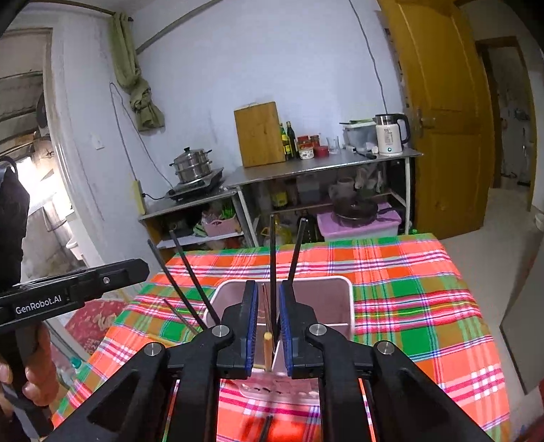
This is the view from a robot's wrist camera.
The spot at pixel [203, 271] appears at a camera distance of 55.2 centimetres.
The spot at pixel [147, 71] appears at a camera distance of 130.7 centimetres.
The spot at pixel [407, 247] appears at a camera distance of 43.8 centimetres.
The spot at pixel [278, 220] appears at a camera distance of 171.8 centimetres.
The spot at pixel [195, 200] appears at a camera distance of 126.8 centimetres.
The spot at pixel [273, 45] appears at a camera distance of 123.8 centimetres.
